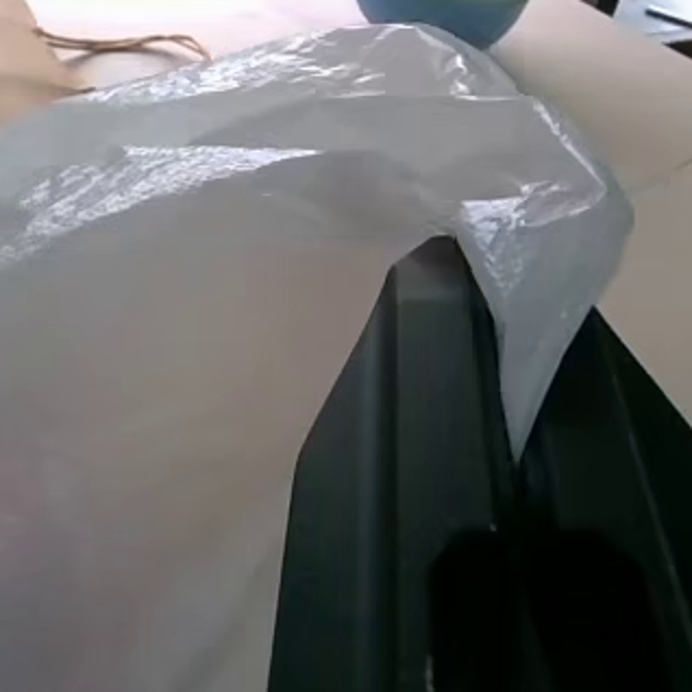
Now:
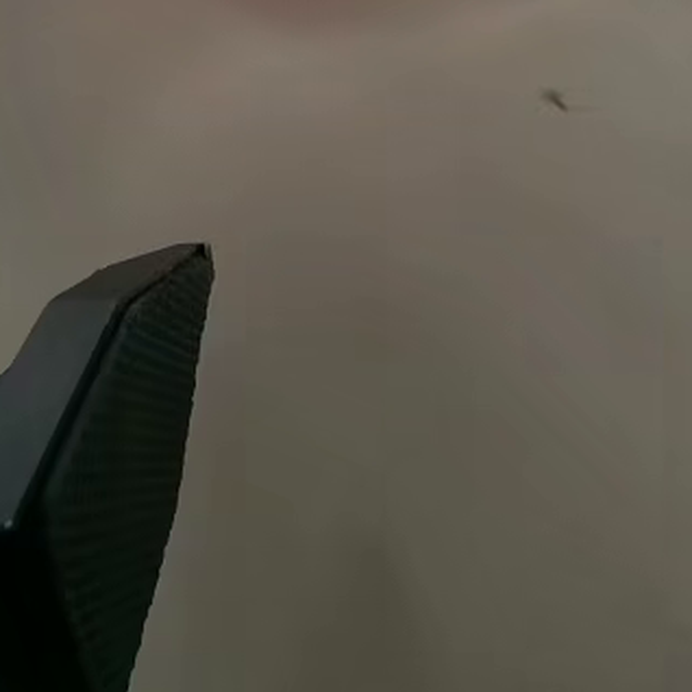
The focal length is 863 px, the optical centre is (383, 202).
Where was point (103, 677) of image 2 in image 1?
on the gripper
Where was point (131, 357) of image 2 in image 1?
on the gripper
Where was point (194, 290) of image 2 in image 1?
on the gripper
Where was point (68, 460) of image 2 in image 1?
on the gripper
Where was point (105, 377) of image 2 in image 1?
on the gripper
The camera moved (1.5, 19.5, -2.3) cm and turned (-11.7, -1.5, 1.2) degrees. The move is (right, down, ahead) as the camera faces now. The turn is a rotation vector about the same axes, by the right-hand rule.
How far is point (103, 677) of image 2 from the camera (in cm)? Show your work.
Same point in image 1: it moves with the camera, so can't triangulate
Estimated depth ~ 6.6 cm
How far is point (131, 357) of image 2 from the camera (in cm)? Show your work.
Same point in image 1: it moves with the camera, so can't triangulate
Estimated depth ~ 7.5 cm
